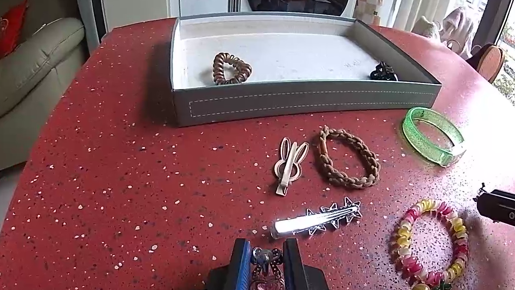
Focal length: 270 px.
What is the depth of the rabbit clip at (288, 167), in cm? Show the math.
Real size ≈ 2.0 cm
Endpoints: (275, 164), (301, 171)
Size in the image = √((301 − 275)² + (171 − 164)²) = 27 px
Depth = focal length × real size ÷ size in the image = 270 × 2.0 ÷ 27 = 20.0 cm
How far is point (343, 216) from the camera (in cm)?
16.0
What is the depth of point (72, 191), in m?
0.162
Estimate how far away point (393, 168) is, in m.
0.199
